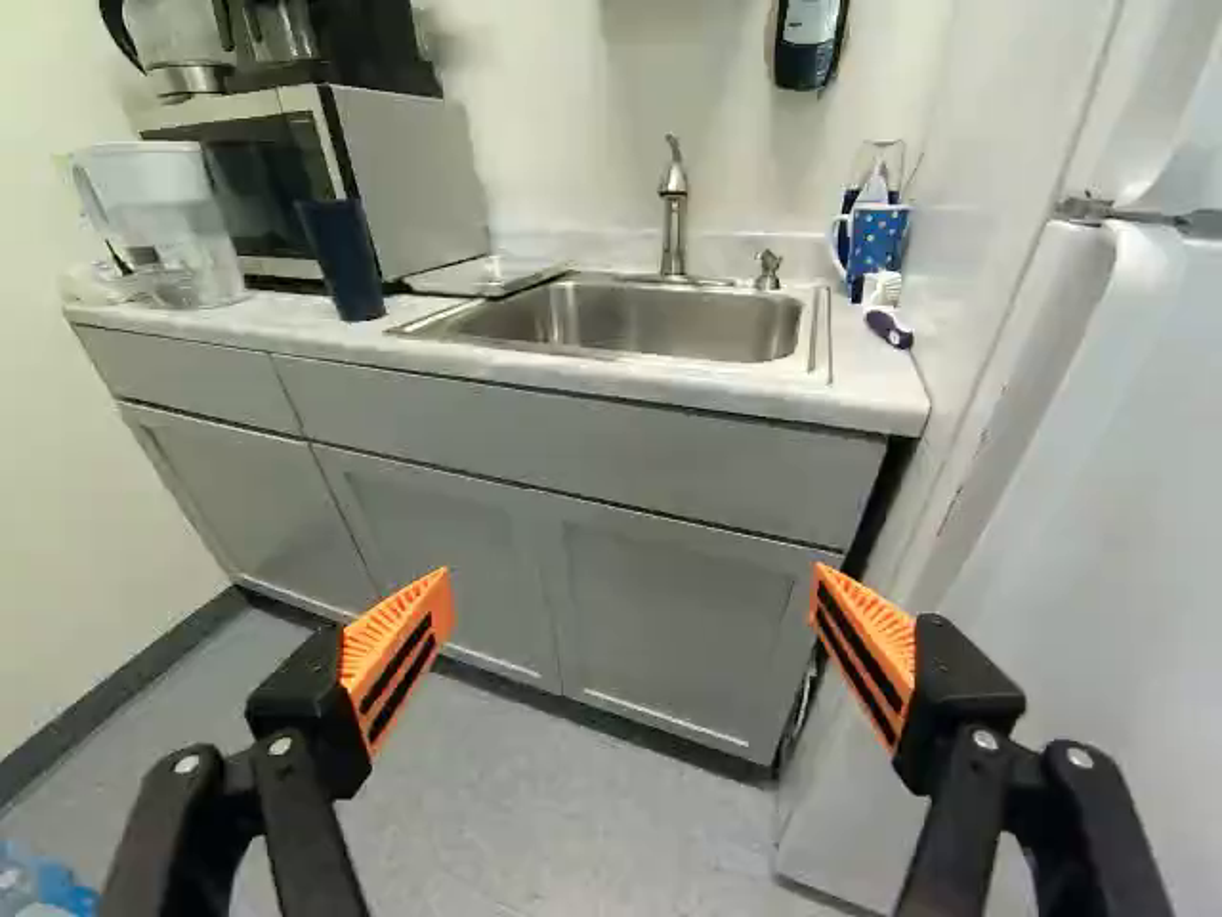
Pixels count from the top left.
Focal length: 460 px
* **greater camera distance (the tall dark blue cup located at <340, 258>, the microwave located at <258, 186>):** The microwave
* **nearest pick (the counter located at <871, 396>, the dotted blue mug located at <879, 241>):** The counter
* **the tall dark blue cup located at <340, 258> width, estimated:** 8 cm
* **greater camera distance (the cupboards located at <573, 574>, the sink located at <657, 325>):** The sink
